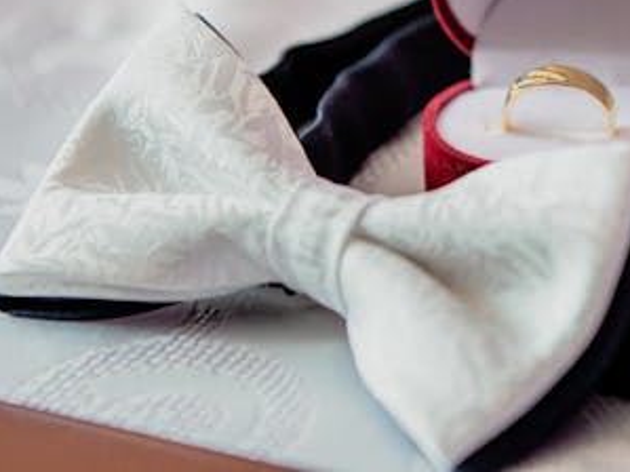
How far does the bow tie knot located at <315, 239> lie from the point of view of this shot (cm)? Just the number.
39.8
Looking at this photo, what's the depth of the spot at pixel <91, 199> (cm)? Just the number.
41.4
Is it more than 20 cm from the camera to the spot at pixel <251, 237>? Write 1 for yes and 0 for no.
1
Please report the distance between the lens and the spot at pixel <310, 274>. (Unit: cm) Just the number.
40.0
Work out how far the spot at pixel <521, 270> is from the camera's viewpoint. (Unit: cm) Just the number.
39.0
So how far is the spot at pixel <521, 270> from the bow tie knot located at <315, 239> (cm)? Just the number.
3.1
